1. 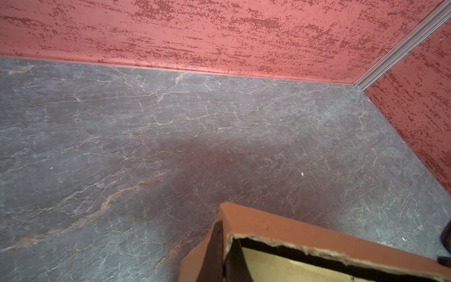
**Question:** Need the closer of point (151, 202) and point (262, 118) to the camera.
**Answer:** point (151, 202)

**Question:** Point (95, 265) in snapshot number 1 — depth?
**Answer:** 18.8 cm

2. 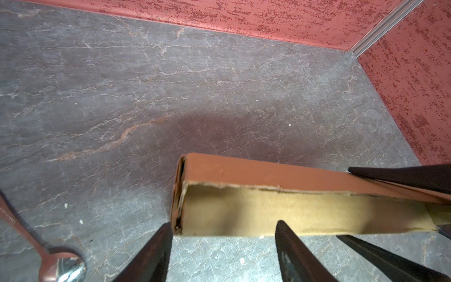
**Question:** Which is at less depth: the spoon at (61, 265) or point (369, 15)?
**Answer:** the spoon at (61, 265)

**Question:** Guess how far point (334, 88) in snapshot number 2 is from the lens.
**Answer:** 50.7 cm

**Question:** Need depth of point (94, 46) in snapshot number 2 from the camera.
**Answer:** 31.1 cm

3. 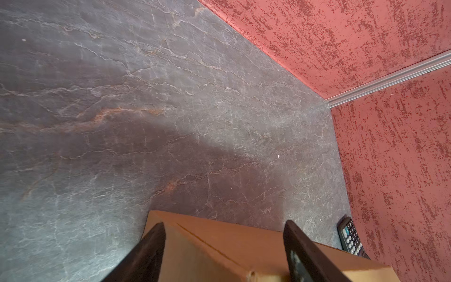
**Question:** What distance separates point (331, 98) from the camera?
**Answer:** 75.4 cm

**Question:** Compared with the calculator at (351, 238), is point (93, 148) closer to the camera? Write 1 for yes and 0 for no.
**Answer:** 1

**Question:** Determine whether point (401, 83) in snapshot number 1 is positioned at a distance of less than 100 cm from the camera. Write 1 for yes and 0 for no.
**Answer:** 1

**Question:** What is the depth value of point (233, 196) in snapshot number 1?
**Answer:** 27.4 cm

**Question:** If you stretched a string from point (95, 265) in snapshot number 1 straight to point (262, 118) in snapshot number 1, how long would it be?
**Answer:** 37.1 cm

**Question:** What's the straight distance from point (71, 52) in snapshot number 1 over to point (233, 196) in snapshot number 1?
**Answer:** 43.4 cm

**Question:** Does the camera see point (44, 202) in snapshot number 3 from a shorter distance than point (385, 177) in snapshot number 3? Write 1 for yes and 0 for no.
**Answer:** 1

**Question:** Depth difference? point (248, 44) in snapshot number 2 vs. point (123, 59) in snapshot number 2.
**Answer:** 13.8 cm

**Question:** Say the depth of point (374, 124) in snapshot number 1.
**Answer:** 51.0 cm

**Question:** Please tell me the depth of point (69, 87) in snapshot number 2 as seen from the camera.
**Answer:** 26.8 cm

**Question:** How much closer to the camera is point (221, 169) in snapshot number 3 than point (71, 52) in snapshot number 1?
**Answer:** 6.1 cm

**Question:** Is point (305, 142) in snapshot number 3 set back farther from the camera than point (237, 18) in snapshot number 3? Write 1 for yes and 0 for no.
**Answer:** 1

